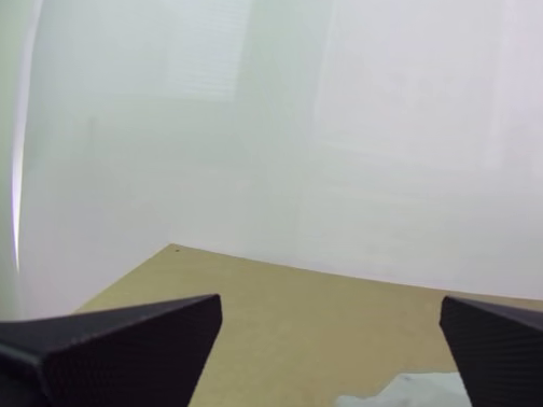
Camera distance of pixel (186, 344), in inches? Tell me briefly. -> Pixel (186, 344) appears at a camera distance of 3.4 inches.
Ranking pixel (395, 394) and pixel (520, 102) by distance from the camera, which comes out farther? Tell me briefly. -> Comparing how far pixel (395, 394) and pixel (520, 102) are from the camera, the farther is pixel (520, 102).
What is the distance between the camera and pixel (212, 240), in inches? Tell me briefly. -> The camera sees pixel (212, 240) at a depth of 23.5 inches.
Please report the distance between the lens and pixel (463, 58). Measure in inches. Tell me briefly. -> Pixel (463, 58) lies at roughly 19.2 inches from the camera.
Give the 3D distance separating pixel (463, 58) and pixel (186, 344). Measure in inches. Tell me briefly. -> The estimated distance from pixel (186, 344) to pixel (463, 58) is 22.4 inches.
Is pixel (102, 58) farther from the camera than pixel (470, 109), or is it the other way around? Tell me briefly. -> Given pixel (102, 58) and pixel (470, 109), the farther one from the lens is pixel (102, 58).
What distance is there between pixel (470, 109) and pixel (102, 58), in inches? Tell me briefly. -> The vector from pixel (470, 109) to pixel (102, 58) has a length of 24.6 inches.
